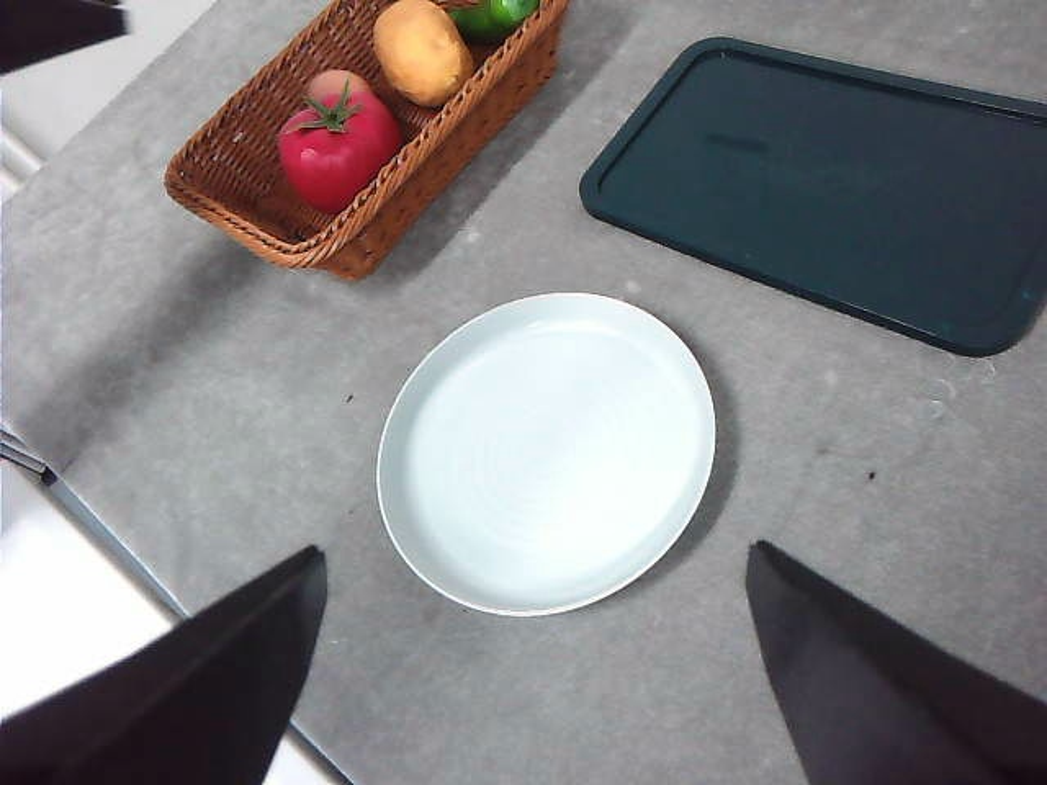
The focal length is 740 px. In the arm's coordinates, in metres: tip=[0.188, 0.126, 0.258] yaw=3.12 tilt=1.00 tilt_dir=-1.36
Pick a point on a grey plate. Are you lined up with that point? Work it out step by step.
Grey plate: pixel (550, 450)
Where the gripper would land if lowered straight down: (718, 761)
Gap right in the picture: about -0.068 m
Gap up in the picture: about 0.151 m
Picture right, in the arm's axes = (cos(yaw), sin(yaw)) = (cos(3.12), sin(3.12)) = (-1.000, 0.022)
Picture up, in the arm's axes = (-sin(yaw), cos(yaw)) = (-0.022, -1.000)
Move = gap right * picture right + gap up * picture up = -0.068 * (-1.000, 0.022) + 0.151 * (-0.022, -1.000) = (0.065, -0.152) m
Goal = tip + move = (0.188, 0.126) + (0.065, -0.152) = (0.253, -0.026) m
Distance to move = sqrt(0.065^2 + (-0.152)^2) = 0.165 m
Lined up (within 0.02 m)? 0.165 >= 0.02, so no
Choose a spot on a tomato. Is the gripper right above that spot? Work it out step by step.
Tomato: pixel (337, 141)
Where the gripper would land if lowered straight down: (718, 761)
Gap right in the picture: about -0.185 m
Gap up in the picture: about 0.352 m
Picture right, in the arm's axes = (cos(yaw), sin(yaw)) = (cos(3.12), sin(3.12)) = (-1.000, 0.022)
Picture up, in the arm's axes = (-sin(yaw), cos(yaw)) = (-0.022, -1.000)
Move = gap right * picture right + gap up * picture up = -0.185 * (-1.000, 0.022) + 0.352 * (-0.022, -1.000) = (0.177, -0.356) m
Goal = tip + move = (0.188, 0.126) + (0.177, -0.356) = (0.365, -0.230) m
Distance to move = sqrt(0.177^2 + (-0.356)^2) = 0.398 m
Lined up (within 0.02 m)? 0.398 >= 0.02, so no
